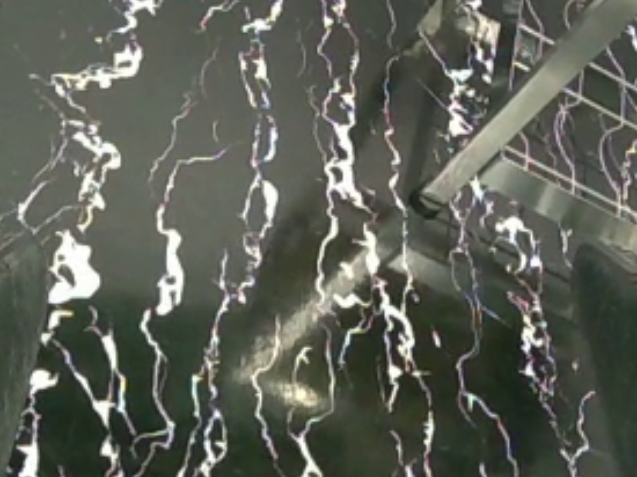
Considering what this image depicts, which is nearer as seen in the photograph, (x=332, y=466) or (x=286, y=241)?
(x=332, y=466)

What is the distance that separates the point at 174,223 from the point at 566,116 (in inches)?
13.62

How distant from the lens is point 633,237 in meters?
0.584

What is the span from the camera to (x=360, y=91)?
0.635 m

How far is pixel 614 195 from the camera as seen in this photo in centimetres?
69.2

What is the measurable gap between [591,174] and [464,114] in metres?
0.114

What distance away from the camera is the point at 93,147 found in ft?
1.733

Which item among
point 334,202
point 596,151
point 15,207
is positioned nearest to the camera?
point 15,207

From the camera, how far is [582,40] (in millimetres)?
473

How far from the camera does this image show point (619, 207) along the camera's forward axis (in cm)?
68.4

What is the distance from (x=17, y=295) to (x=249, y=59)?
0.491 metres

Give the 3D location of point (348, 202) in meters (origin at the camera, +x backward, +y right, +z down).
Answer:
(-0.585, 0.020, -0.024)

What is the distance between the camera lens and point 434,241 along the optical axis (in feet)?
1.968

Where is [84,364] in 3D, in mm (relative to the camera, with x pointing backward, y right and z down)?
(-471, -119, 63)

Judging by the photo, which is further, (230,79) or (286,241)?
(230,79)

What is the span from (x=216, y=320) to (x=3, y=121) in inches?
6.55

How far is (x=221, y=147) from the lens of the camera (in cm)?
56.5

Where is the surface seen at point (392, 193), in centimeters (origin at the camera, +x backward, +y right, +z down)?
(-60.5, 5.0, -3.1)

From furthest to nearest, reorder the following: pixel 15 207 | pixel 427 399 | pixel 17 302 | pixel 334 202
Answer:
pixel 334 202
pixel 427 399
pixel 15 207
pixel 17 302

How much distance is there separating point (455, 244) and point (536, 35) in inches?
9.22

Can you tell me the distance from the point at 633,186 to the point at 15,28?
471mm

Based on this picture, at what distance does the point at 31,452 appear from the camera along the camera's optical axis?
1.449 feet

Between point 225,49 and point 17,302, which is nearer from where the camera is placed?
point 17,302
